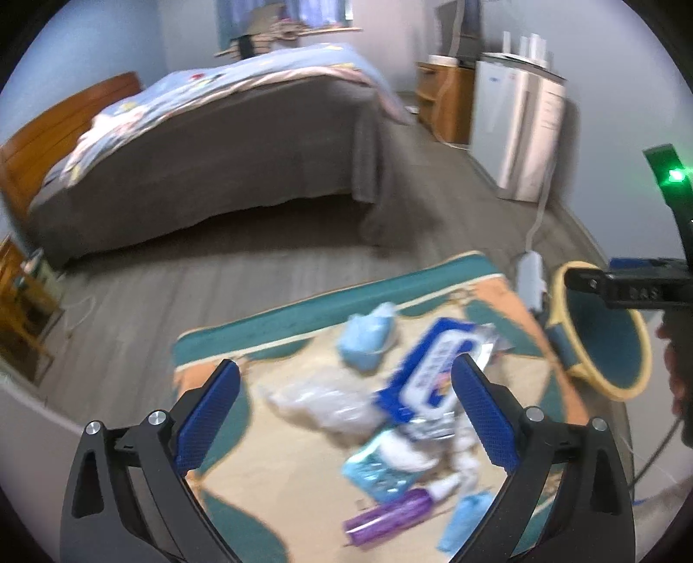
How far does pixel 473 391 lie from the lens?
0.285 ft

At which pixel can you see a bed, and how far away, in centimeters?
(217, 152), 62.5 centimeters

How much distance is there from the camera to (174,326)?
649mm

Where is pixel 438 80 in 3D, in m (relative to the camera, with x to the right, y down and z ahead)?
(0.507, -1.140, 1.088)

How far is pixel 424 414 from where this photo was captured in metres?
0.23

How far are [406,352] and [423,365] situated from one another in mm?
54

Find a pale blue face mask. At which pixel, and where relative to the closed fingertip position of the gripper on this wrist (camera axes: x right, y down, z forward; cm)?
[368,334], offset (2.6, 2.1, 17.7)

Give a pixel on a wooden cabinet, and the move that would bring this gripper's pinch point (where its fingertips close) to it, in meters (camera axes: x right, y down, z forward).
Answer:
[446,104], offset (0.572, -1.074, 1.062)

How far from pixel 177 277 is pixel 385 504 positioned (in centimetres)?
87.6

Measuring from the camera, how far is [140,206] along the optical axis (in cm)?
72.2

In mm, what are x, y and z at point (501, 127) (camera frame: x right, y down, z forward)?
(614, -630, 787)

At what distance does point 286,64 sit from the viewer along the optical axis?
0.51m

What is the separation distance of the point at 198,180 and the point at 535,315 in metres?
1.00

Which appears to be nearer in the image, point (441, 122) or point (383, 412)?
point (383, 412)

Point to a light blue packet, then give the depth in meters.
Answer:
[381, 472], 0.225 meters

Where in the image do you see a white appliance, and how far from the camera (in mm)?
(520, 130), 711 mm

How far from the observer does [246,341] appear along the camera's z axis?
1.096 ft

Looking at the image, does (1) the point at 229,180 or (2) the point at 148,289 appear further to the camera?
(2) the point at 148,289

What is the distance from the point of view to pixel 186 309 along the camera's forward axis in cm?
68.7

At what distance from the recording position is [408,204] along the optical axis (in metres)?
0.94

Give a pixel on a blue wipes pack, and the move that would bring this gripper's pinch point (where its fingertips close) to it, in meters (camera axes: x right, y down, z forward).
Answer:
[433,368], offset (0.089, 0.050, 0.124)

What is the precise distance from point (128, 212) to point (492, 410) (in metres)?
1.15

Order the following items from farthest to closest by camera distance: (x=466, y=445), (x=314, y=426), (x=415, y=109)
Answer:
(x=415, y=109) > (x=314, y=426) > (x=466, y=445)
